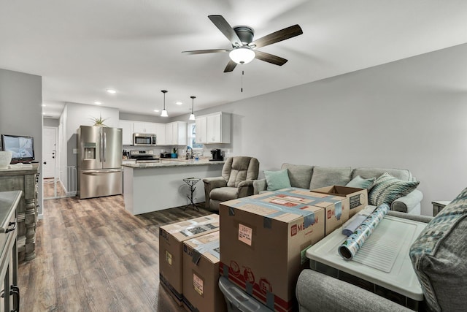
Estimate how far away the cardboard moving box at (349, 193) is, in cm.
152.2
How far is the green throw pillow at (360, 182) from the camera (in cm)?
274.2
